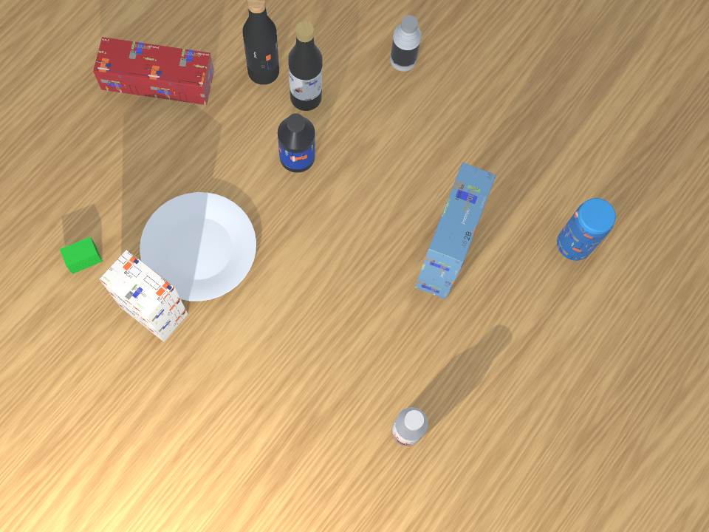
Query: If I'm looking through this camera, how far away is the point at x=398, y=433? A rough figure will do.
Result: 1.5 m.
Query: If I'm looking through this camera, how far away is the point at x=450, y=254? A rough figure will do.
Result: 1.4 m.
Query: If I'm looking through this camera, how far away is the box near x=153, y=71? A rough figure will do.
Result: 1.7 m.
Query: If I'm looking through this camera, how far away is the bottle near x=296, y=143? A rough figure will do.
Result: 1.6 m.
